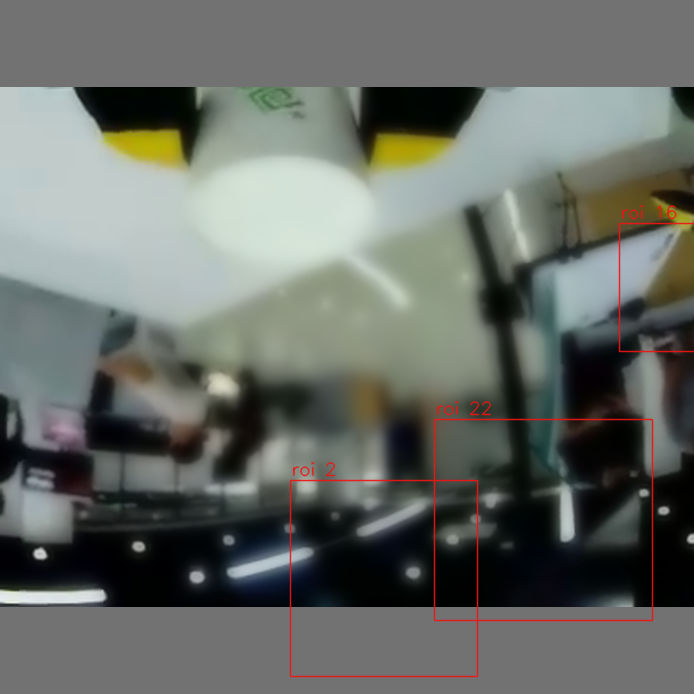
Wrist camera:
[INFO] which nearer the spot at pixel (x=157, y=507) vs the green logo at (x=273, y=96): The green logo at (x=273, y=96).
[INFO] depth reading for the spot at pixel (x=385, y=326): 12 feet.
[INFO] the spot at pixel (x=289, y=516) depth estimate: 18 feet.
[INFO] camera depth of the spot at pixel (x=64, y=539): 11 feet.
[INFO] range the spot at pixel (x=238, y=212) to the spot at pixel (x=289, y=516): 20 feet.
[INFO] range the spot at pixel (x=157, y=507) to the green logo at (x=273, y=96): 19 feet.
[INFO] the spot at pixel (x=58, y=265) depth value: 2 feet.
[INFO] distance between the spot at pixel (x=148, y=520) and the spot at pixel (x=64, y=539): 5 feet.
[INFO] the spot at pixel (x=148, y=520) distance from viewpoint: 15 feet.
